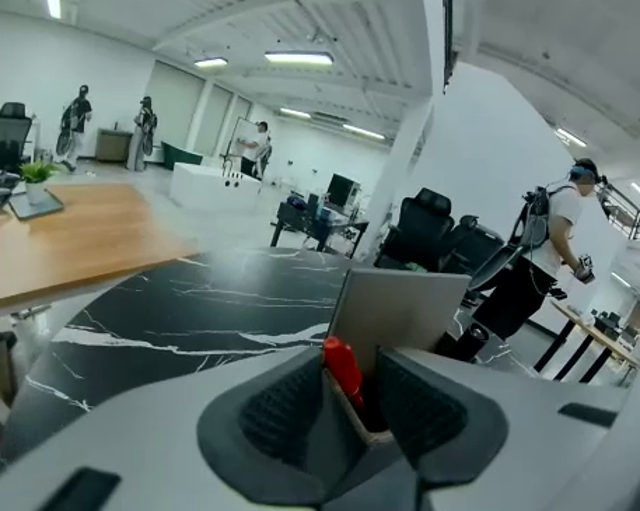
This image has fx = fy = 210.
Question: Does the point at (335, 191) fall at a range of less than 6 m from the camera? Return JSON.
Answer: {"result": true}

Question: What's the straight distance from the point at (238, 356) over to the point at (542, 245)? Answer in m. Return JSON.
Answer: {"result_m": 1.63}

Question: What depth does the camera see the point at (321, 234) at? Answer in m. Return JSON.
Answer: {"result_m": 1.66}

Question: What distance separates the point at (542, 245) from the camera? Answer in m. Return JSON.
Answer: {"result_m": 0.90}

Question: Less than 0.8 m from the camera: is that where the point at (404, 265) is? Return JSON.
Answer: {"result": false}

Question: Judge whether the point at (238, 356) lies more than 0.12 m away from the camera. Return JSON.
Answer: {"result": true}

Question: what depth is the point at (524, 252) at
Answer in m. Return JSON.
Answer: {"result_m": 0.99}

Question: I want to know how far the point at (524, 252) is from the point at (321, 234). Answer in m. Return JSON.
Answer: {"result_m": 1.47}

